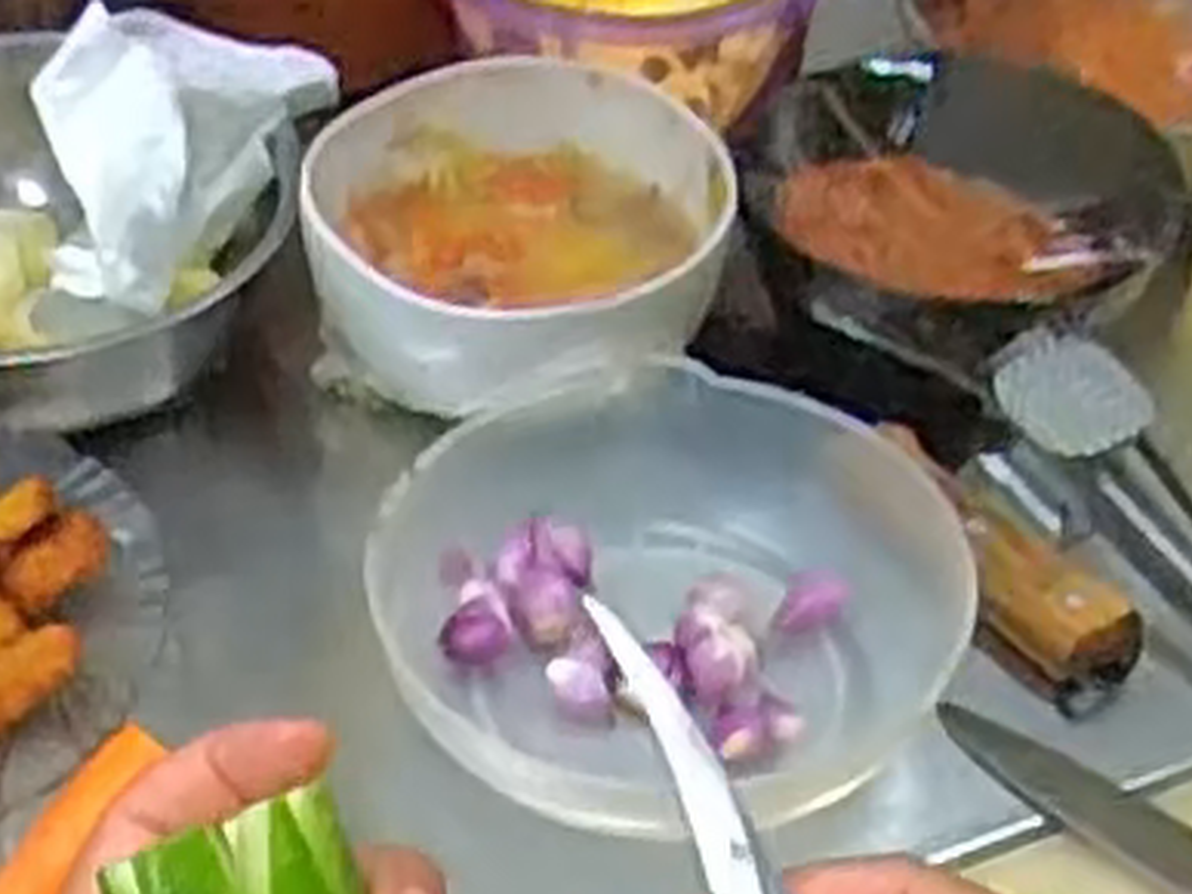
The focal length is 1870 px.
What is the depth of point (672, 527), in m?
0.56
